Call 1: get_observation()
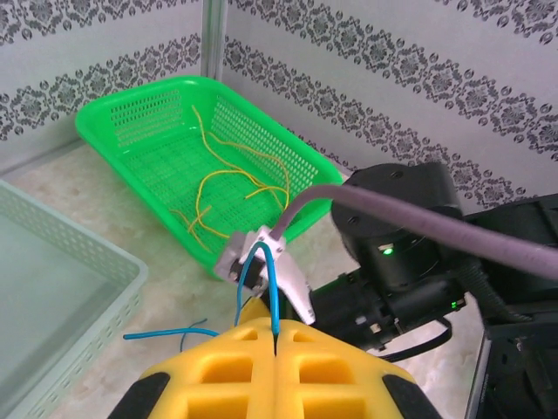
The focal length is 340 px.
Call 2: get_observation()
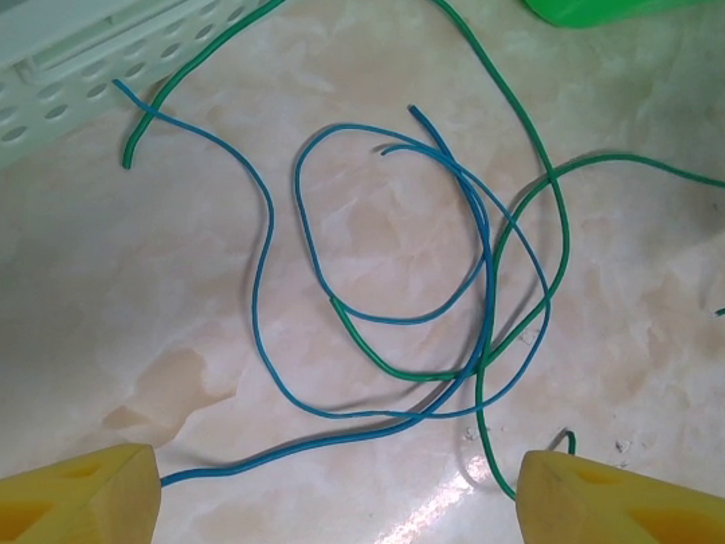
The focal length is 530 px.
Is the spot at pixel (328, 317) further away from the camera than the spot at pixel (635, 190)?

Nope

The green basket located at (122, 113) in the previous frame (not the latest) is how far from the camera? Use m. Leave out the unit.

0.557

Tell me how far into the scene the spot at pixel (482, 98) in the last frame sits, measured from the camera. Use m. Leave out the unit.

0.260

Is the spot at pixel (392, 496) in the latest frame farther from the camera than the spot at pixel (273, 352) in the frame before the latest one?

Yep

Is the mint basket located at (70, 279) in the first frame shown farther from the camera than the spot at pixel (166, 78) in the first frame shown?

Nope

